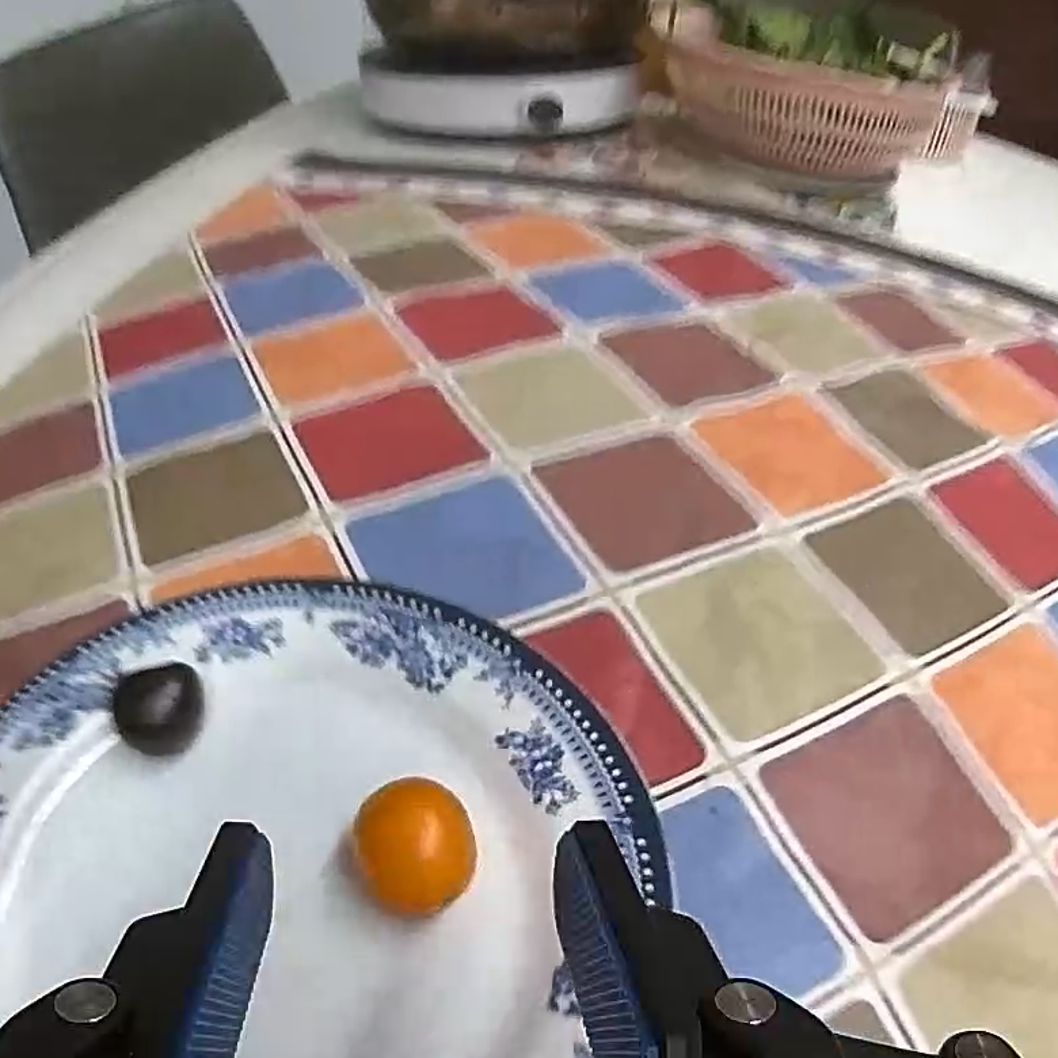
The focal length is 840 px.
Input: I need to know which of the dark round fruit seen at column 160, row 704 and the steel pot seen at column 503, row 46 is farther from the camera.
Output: the steel pot
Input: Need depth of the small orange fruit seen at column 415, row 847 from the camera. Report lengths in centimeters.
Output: 19.5 centimeters
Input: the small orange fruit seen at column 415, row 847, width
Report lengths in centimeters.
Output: 3.1 centimeters
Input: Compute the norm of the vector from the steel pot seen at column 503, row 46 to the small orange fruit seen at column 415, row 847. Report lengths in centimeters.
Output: 59.7 centimeters
